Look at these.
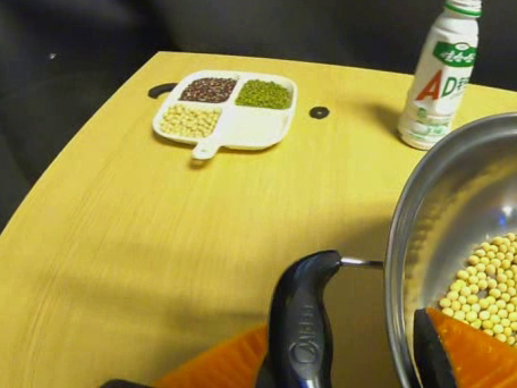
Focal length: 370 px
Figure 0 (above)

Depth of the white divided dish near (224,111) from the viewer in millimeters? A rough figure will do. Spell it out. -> Four hundred nine millimetres.
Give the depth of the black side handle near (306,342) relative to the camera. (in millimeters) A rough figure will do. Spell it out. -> One hundred eight millimetres.
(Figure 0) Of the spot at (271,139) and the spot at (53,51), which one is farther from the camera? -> The spot at (53,51).
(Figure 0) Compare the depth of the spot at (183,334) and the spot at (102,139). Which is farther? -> The spot at (102,139).
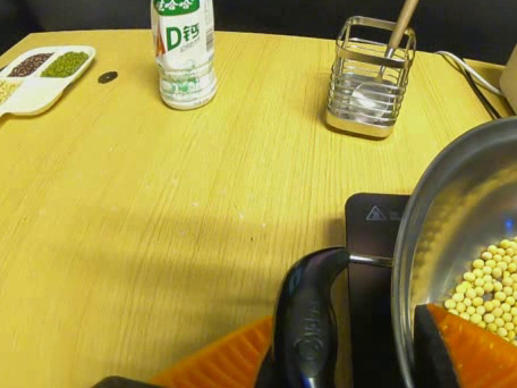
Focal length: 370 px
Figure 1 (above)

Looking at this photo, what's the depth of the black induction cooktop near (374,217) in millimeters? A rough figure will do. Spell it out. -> Two hundred fourteen millimetres.
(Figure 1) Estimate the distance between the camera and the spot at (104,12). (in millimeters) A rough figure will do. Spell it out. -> Five hundred forty-five millimetres.
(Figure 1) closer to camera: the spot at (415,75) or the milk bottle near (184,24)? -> The milk bottle near (184,24).
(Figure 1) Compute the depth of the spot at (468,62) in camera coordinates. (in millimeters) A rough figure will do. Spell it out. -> Four hundred forty-nine millimetres.
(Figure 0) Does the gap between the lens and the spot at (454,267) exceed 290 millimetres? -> Nope.
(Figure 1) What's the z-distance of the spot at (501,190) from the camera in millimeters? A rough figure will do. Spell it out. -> One hundred ninety-four millimetres.
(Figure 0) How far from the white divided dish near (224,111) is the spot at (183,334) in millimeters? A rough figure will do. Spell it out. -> Two hundred seventy-six millimetres.
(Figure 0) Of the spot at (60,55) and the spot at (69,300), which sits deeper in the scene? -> The spot at (60,55).
